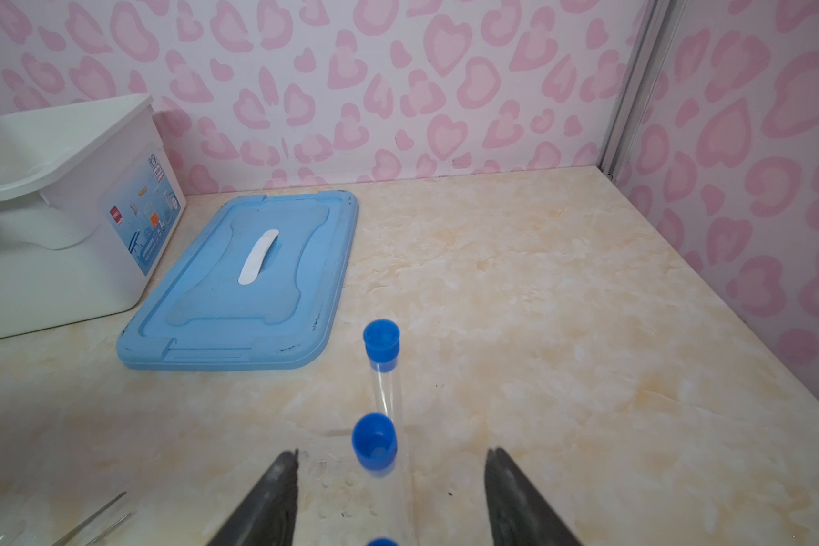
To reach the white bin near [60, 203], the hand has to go left.
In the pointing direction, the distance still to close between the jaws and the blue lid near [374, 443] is 1.4cm.
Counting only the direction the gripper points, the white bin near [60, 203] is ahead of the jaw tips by 25.7cm.
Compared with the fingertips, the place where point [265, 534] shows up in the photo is lower.
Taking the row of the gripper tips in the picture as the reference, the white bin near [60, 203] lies above it.
